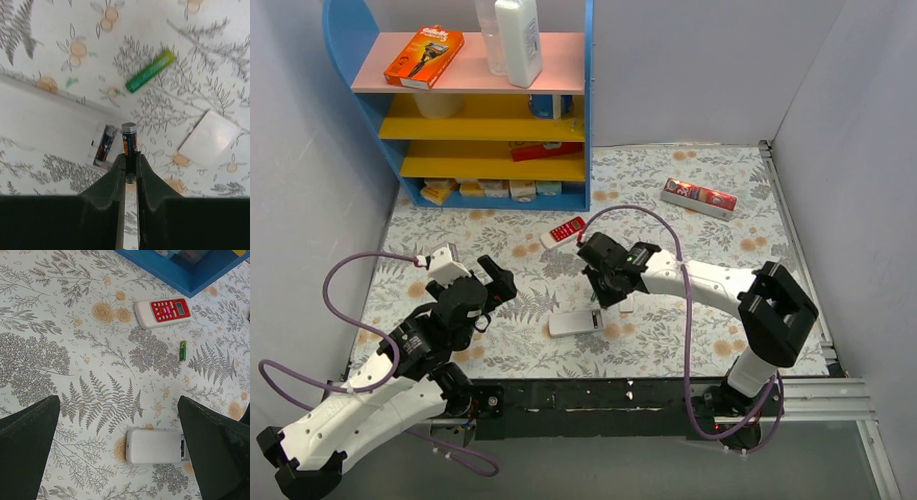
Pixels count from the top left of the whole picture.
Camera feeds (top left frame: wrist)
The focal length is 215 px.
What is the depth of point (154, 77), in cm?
17.2
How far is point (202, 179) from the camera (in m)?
0.21
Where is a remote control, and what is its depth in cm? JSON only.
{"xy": [41, 120], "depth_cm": 17.9}
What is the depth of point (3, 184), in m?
0.24
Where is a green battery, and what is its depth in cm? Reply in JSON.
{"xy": [150, 70], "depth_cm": 16.1}
